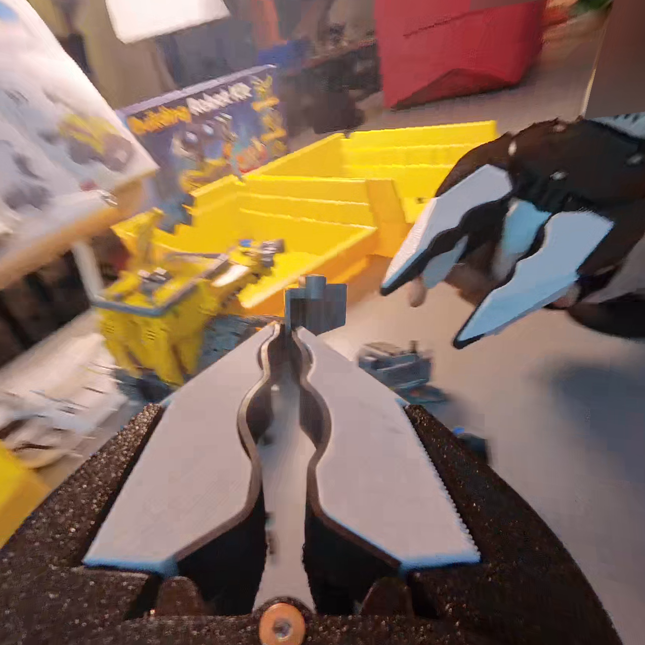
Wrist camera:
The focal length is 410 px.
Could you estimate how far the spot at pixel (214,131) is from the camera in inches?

26.9 inches.

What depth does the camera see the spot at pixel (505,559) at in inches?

It's 2.5 inches away.

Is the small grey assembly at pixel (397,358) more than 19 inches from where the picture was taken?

no

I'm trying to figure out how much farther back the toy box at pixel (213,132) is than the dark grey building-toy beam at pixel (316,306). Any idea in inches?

My estimate is 21.0 inches.

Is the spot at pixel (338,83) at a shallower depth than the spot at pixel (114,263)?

no

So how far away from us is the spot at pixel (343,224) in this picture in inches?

21.0 inches from the camera.

